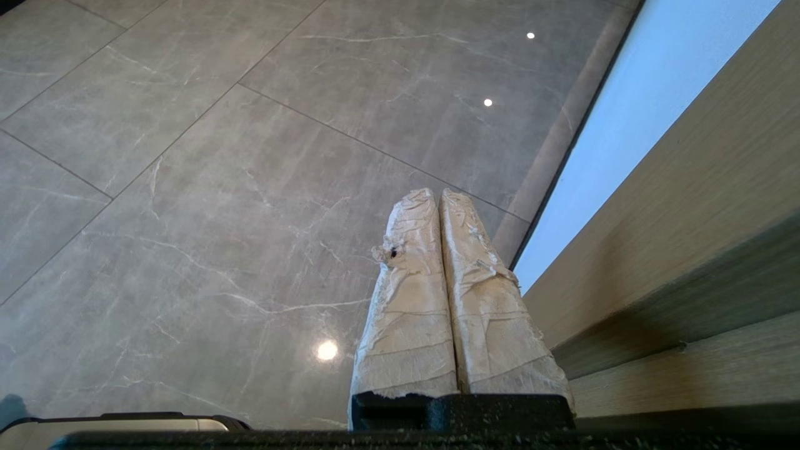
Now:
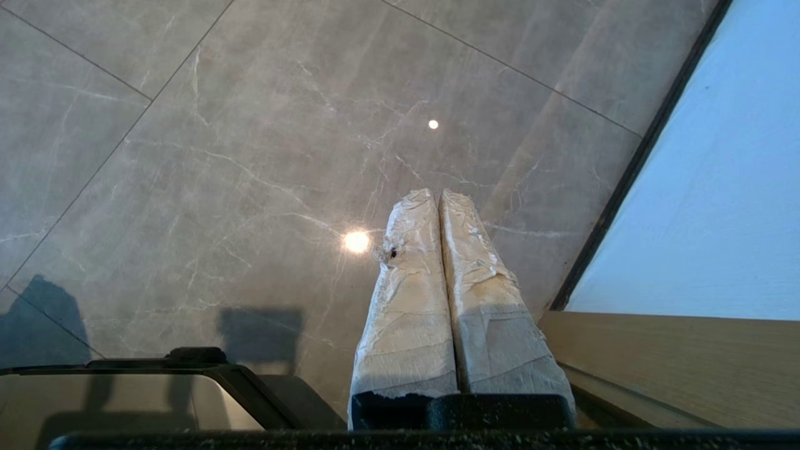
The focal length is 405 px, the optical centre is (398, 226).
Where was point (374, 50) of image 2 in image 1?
[307, 158]
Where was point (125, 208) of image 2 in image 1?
[69, 291]
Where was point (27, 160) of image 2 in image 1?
out of view
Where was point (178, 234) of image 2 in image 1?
[115, 314]
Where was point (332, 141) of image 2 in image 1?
[266, 231]
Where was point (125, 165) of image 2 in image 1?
[78, 253]
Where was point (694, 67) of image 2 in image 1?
[564, 167]
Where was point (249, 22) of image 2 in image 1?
[205, 138]
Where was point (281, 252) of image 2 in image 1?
[209, 328]
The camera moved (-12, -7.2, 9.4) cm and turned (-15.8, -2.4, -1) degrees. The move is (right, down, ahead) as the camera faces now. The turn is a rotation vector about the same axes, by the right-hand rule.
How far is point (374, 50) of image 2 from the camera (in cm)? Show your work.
In image 1: (307, 158)
Lens distortion: small
With the camera's turn undone = (307, 158) rotated by (15.8, 2.4, 1) degrees = (320, 34)
Parallax in x = 320 - 374 = -54 px
Pixels from centre = 320 - 398 = -78 px
Depth = (focal length · move right - pixels from centre · move ahead) / parallax = (405 · (-12) - (-78) · 9.4) / (-54) = (-4860 - (-733.2)) / (-54) = -4126.8 / (-54) = 76.4 cm
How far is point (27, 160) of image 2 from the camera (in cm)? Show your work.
In image 1: out of view, so can't triangulate
Estimated depth ≈ 74.3 cm
